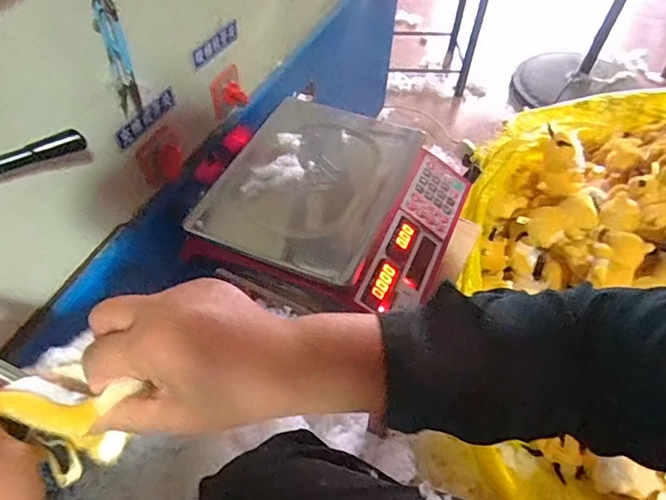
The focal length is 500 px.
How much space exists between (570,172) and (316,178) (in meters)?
0.687

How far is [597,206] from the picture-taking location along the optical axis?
3.385ft

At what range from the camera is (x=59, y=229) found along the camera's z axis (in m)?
0.519

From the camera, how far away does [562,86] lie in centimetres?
165.1

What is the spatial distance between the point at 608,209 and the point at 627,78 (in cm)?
94.3

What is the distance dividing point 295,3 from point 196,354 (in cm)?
69.6

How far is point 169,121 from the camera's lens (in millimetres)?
613

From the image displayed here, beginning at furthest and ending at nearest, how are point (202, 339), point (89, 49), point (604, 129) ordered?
point (604, 129) > point (89, 49) > point (202, 339)

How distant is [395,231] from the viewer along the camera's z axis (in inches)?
26.15

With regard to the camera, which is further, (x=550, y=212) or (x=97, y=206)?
(x=550, y=212)

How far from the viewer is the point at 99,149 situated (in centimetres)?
52.9

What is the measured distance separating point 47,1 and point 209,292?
1.053 ft

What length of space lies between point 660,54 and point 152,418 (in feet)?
7.874

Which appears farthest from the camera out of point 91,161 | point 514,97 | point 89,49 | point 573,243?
point 514,97

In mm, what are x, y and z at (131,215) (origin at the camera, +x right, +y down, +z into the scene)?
(-237, -41, 590)

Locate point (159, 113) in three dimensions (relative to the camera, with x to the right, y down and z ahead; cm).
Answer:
(-20.4, -16.0, 59.1)

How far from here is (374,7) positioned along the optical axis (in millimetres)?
1216

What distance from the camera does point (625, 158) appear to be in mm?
1105

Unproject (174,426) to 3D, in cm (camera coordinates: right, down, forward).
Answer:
(-8.4, 9.3, 26.5)

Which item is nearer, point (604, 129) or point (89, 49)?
point (89, 49)

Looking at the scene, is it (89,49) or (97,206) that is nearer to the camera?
(89,49)

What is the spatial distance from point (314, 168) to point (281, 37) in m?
0.263

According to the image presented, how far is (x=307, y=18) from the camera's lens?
83.7 centimetres
